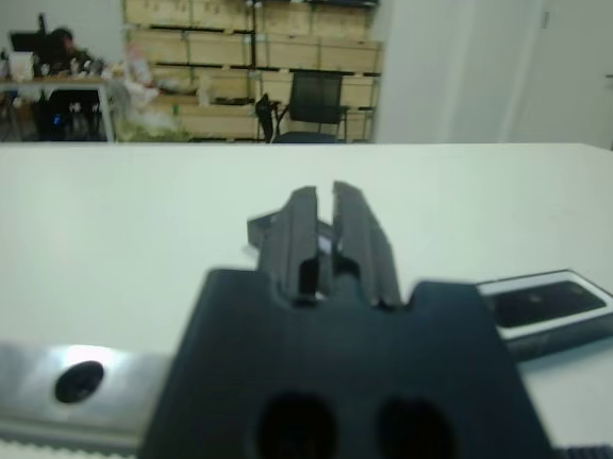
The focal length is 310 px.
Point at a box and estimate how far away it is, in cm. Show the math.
Position in the image: (551, 311)
Endpoints: (548, 273), (568, 348)
Span in pixels = sqrt((568 - 548)^2 + (348 - 273)^2) = 78 px
Real span: about 5.0 cm
Depth = focal length * real span / span in pixels = 310 * 5.0 / 78 = 19.9 cm
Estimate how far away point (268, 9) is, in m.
2.512
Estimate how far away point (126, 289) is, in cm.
22.4
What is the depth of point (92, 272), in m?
0.239
